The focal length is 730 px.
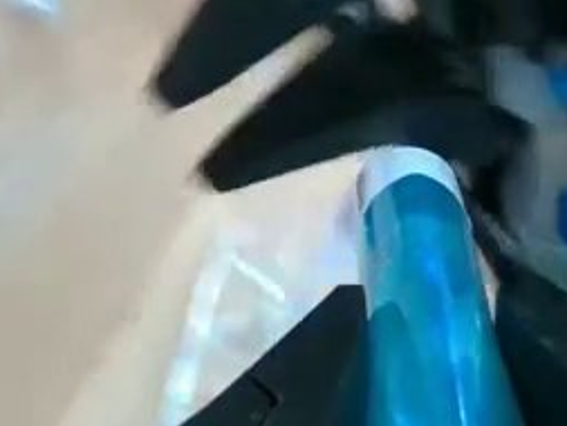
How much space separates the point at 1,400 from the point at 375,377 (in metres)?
0.205

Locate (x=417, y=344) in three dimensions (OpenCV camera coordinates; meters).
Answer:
(0.017, 0.017, 0.092)

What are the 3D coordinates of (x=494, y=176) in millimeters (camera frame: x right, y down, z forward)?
(69, -12, 228)

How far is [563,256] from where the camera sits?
121.27 inches

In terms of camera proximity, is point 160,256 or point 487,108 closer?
point 487,108

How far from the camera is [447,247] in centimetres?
10.7

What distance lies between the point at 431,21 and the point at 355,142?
4.3 cm

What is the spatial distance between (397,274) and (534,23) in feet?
0.374

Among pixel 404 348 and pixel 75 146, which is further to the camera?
pixel 75 146

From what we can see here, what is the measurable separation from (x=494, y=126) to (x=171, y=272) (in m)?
0.182

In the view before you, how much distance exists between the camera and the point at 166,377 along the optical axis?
318 mm

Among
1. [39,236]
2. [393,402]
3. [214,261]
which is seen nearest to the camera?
[393,402]

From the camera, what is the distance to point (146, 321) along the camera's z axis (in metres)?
0.321

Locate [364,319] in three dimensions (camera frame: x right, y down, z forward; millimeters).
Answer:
(10, 14, 92)

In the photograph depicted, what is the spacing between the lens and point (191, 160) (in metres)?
0.378

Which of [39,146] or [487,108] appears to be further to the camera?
[39,146]

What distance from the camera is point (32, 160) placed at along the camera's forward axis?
0.303 m

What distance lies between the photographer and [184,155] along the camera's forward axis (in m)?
0.376

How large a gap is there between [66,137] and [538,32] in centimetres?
20.9

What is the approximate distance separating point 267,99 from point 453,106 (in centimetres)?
5.4

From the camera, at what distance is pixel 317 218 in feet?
1.479

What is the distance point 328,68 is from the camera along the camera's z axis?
0.217m

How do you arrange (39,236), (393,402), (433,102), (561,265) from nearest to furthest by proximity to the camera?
(393,402) < (433,102) < (39,236) < (561,265)
